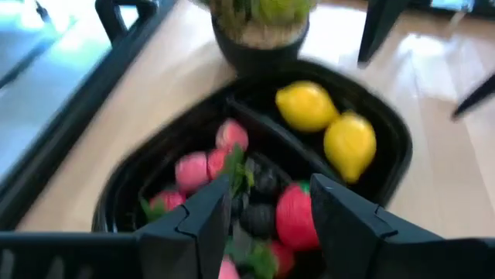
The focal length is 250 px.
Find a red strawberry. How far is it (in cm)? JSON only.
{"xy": [295, 218], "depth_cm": 17.5}
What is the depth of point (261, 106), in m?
0.237
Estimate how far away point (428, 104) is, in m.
0.291
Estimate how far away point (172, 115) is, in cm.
26.3
